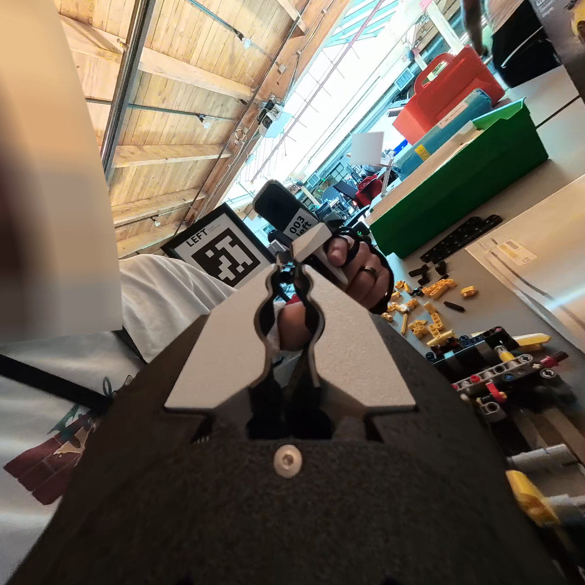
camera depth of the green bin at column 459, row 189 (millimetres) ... 433
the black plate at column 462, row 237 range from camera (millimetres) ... 393
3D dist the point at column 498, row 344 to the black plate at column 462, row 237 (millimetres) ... 259
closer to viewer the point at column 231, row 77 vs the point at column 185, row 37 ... point at column 185, row 37
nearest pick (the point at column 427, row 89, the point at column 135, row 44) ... point at column 427, row 89
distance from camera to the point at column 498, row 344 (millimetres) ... 196
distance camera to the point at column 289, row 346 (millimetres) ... 509
